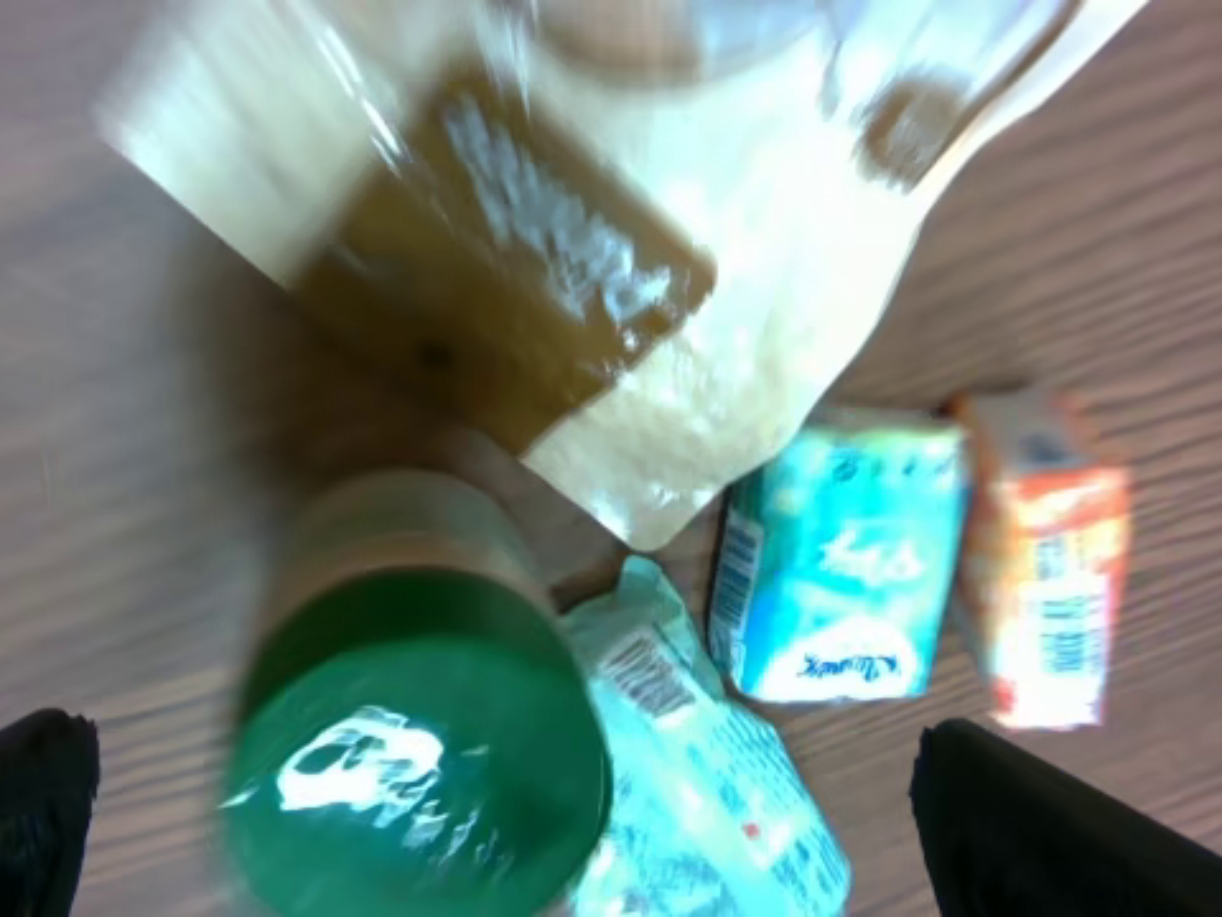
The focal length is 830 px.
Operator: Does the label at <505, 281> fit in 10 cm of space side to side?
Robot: yes
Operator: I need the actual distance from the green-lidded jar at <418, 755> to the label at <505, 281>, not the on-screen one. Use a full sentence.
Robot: A straight line from the green-lidded jar at <418, 755> to the label at <505, 281> would be 9.5 cm long.
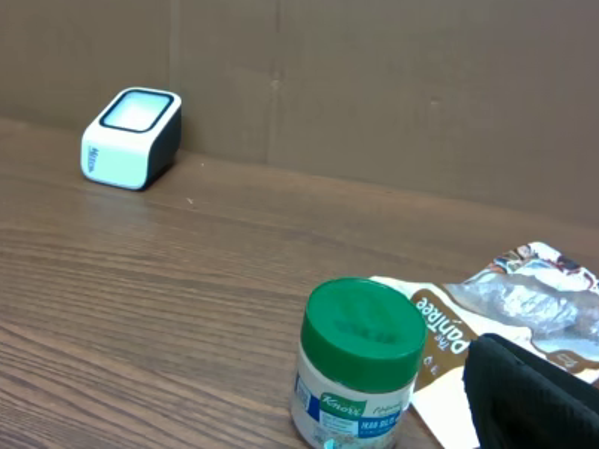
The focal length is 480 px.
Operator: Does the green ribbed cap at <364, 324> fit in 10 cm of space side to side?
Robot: yes
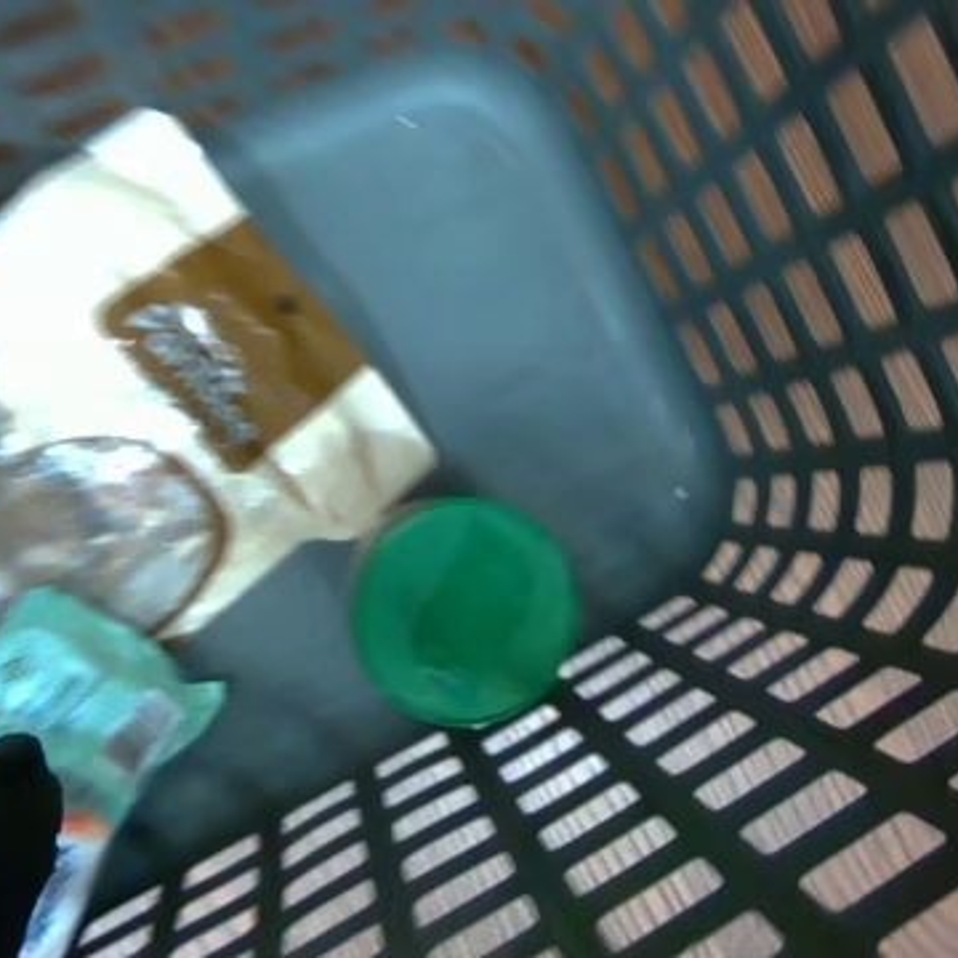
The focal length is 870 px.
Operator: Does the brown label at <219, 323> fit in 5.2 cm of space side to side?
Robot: no
